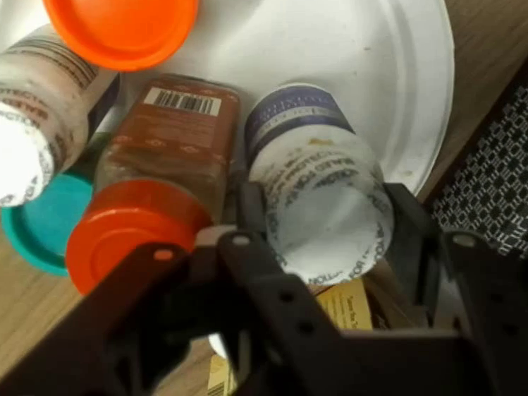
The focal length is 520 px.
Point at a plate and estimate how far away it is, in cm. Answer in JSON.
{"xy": [321, 13], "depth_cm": 21.8}
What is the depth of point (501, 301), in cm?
9.6
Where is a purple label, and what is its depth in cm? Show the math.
Position in the image: (299, 105)
Edges: (245, 133), (337, 104)
Size in the image = sqrt((337 - 245)**2 + (133 - 104)**2) = 96 px
Actual size ~ 3.9 cm
Depth = focal length * actual size / size in the image = 520 * 3.9 / 96 = 21.1 cm
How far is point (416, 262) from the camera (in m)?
0.136
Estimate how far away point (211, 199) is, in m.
0.163
